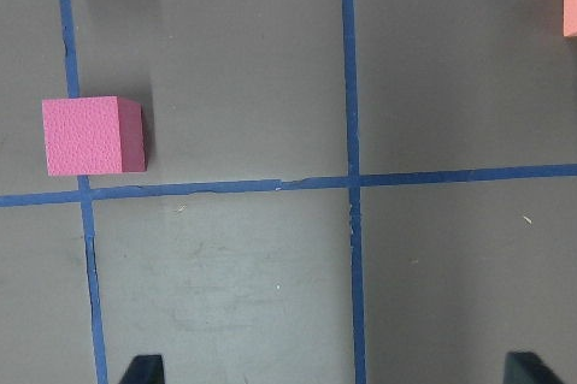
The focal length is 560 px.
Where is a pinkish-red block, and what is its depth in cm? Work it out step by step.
Position in the image: (94, 135)
Opposite edges: (45, 138), (142, 133)
Size in pixels = √((142 − 45)² + (138 − 133)²) = 97 px
Real size ≈ 7.8 cm
Distance from the camera = focal length × real size ÷ size in pixels = 560 × 7.8 ÷ 97 = 45.0 cm
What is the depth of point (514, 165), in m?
0.479
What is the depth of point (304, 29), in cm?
47.3
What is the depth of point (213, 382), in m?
0.523
